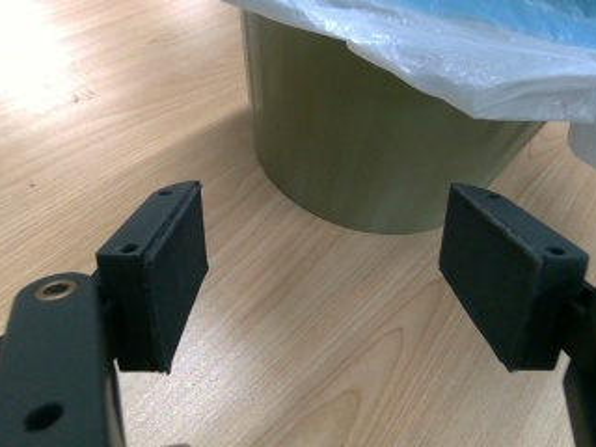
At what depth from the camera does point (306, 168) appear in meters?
0.211

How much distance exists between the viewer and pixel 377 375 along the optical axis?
189mm

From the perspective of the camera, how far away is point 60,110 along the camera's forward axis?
0.271 meters

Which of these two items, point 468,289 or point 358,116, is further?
point 358,116

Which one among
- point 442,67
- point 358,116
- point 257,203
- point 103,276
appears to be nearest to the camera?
point 103,276

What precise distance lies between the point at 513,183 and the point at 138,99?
267 mm

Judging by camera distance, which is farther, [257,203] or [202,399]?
[257,203]

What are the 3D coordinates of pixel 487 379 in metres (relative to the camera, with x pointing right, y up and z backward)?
(0.091, -0.075, -0.193)

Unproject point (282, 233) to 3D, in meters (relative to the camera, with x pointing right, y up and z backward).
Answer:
(-0.009, -0.006, -0.231)

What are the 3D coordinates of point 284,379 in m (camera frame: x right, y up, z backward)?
(-0.006, -0.071, -0.184)

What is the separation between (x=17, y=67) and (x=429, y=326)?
33.0cm

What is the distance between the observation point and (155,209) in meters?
0.093

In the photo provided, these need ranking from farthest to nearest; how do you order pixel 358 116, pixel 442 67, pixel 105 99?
pixel 105 99 → pixel 358 116 → pixel 442 67

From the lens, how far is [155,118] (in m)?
0.276

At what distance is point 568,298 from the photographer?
0.249 feet

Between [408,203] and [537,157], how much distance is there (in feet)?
0.492

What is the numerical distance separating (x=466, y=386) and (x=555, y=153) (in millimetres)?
202

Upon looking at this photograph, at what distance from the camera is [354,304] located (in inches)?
8.25

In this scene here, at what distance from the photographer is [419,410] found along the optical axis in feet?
0.596

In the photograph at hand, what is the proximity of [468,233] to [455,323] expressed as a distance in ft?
0.415

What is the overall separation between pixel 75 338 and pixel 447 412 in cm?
17.3

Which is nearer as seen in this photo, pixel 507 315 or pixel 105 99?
pixel 507 315

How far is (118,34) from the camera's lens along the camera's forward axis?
13.07 inches
